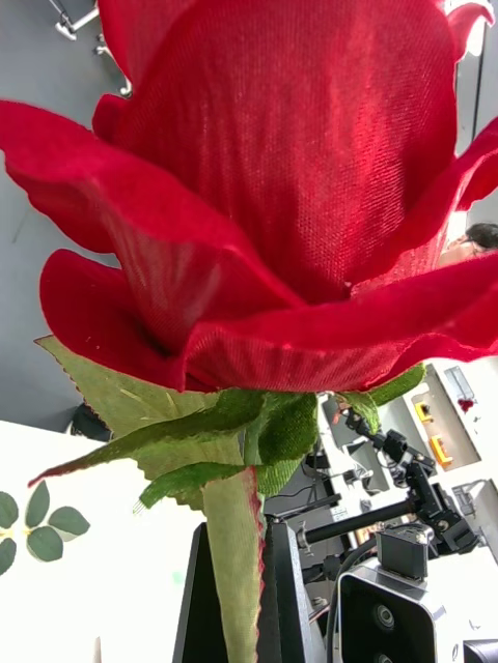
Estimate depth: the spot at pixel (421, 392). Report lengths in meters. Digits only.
5.21
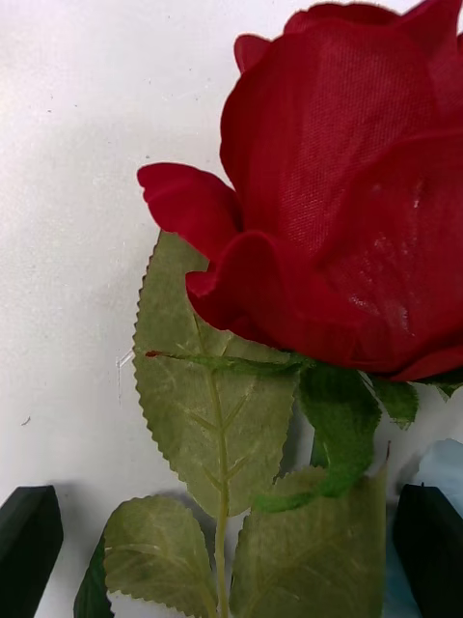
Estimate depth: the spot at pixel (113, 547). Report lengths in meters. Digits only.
0.10
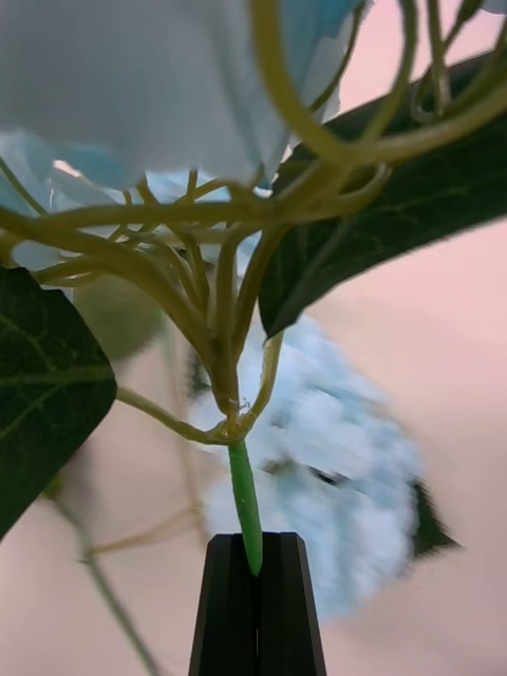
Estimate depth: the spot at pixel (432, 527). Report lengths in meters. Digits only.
0.27
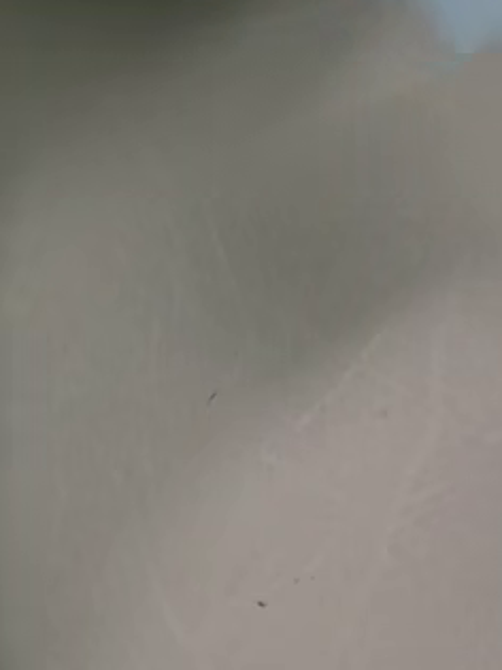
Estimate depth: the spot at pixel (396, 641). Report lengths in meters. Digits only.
0.10
